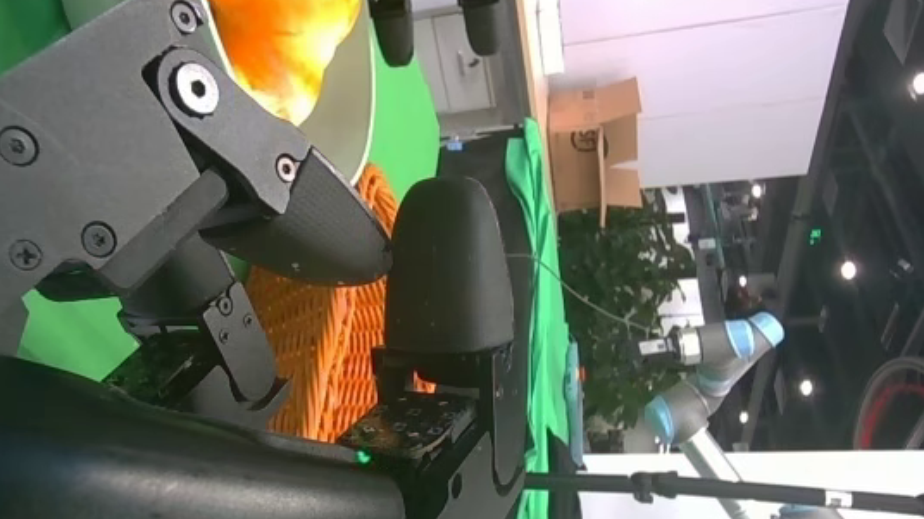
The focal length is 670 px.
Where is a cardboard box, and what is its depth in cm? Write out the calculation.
Position in the image: (588, 118)
Endpoints: (594, 91), (596, 208)
Size in pixels = sqrt((596 - 594)^2 + (208 - 91)^2) = 117 px
Actual size ≈ 44.5 cm
Depth = focal length * actual size / size in pixels = 670 * 44.5 / 117 = 254.8 cm
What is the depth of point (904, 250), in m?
4.623
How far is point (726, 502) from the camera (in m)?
1.651
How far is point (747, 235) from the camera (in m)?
5.828
